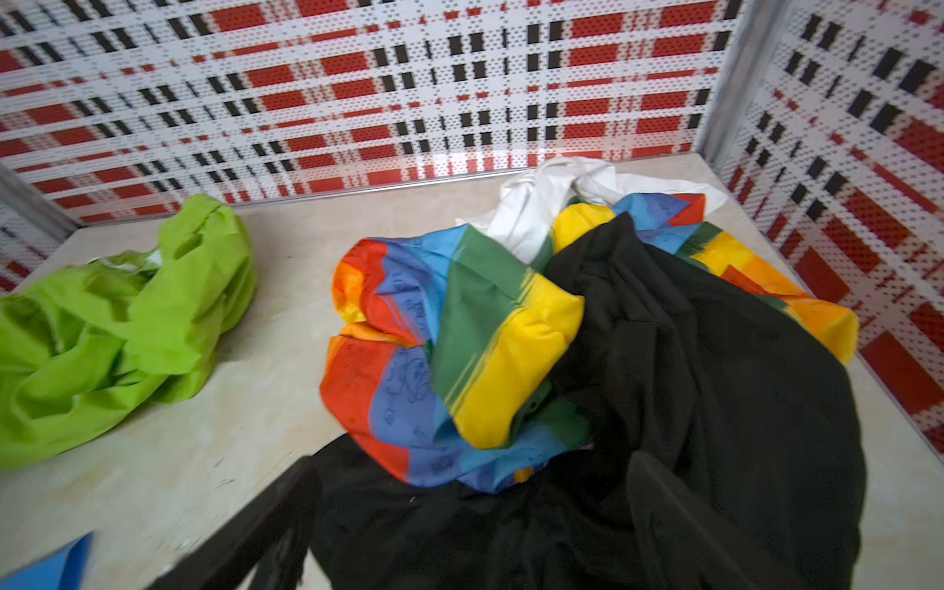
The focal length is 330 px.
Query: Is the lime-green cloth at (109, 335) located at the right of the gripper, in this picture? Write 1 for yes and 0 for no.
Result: 0
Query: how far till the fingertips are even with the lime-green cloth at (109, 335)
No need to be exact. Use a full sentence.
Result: The lime-green cloth at (109, 335) lies ahead of the gripper tips, along the gripper axis, by 0.22 m.
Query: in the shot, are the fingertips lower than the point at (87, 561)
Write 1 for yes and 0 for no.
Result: 0.
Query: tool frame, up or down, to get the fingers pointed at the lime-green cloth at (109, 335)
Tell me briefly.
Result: It's down in the gripper's frame.
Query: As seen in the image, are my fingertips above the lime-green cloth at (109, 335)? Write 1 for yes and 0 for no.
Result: 0.
